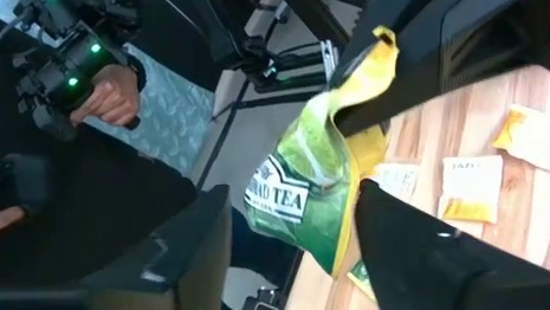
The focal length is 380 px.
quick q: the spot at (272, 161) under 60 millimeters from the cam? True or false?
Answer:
False.
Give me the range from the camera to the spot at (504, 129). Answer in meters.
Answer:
0.465 meters.
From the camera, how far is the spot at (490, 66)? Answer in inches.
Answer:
4.8 inches.
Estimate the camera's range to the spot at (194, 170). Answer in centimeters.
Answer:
260.3 centimeters.
